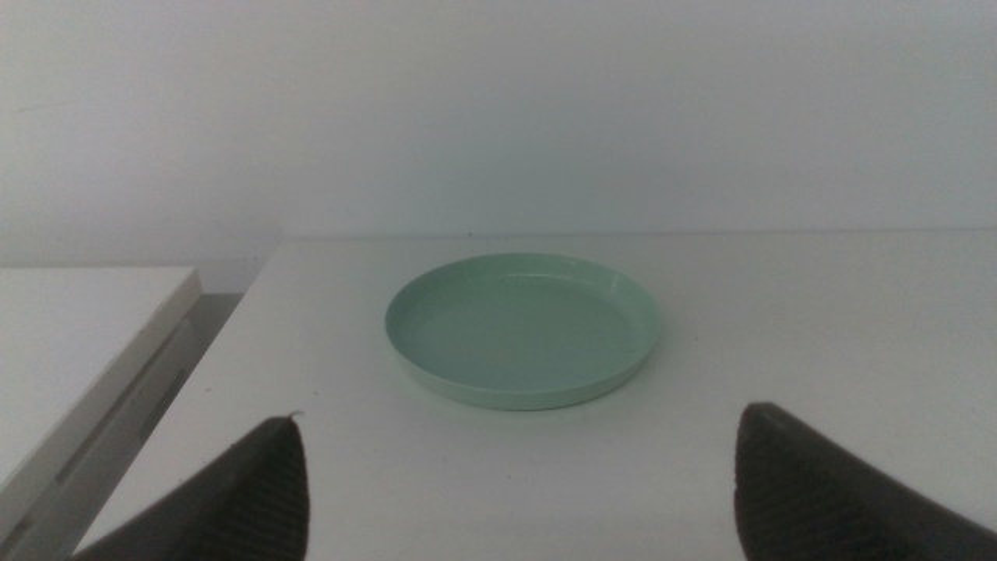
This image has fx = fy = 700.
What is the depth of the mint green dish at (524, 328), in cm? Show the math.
True span ≈ 17.8 cm
Edges: (387, 331), (658, 331)
Apparent span = 658 − 387 = 271 px
Distance from the camera = focal length × true span ÷ apparent span = 700 × 17.8 ÷ 271 = 46.0 cm
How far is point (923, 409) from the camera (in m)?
0.398
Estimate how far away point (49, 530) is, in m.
0.379
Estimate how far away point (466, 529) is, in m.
0.331
